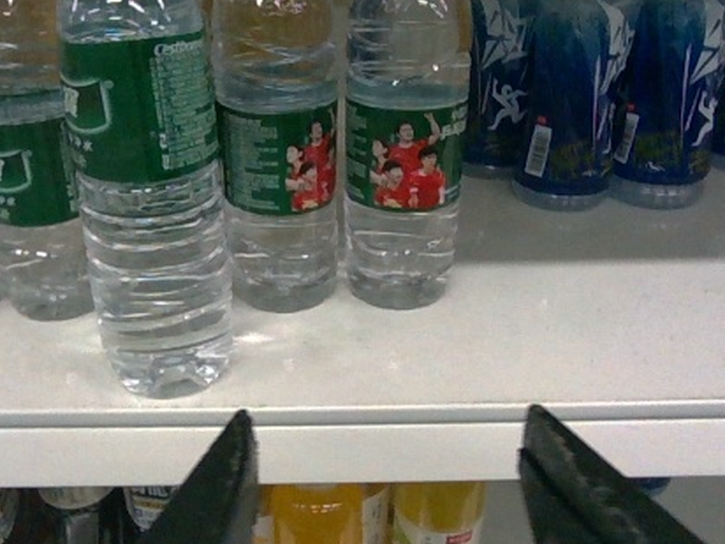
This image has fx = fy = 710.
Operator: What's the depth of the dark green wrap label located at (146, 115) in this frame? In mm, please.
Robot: about 262 millimetres
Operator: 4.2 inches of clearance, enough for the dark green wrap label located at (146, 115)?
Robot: yes
